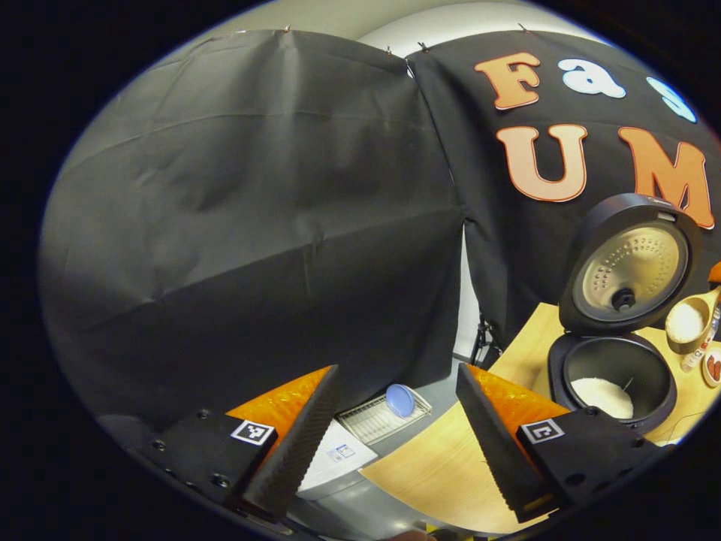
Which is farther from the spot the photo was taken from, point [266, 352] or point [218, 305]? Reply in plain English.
It's point [266, 352].
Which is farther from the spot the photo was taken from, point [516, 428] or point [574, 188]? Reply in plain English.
It's point [574, 188].
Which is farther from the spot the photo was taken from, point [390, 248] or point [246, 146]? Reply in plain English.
It's point [390, 248].
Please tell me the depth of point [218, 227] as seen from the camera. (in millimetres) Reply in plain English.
It's about 415 mm away.
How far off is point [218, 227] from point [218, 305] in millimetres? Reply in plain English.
Just about 174 mm.
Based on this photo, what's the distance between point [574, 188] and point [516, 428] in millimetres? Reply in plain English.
Looks like 791 mm.
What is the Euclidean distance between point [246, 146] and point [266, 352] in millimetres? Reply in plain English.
~530 mm
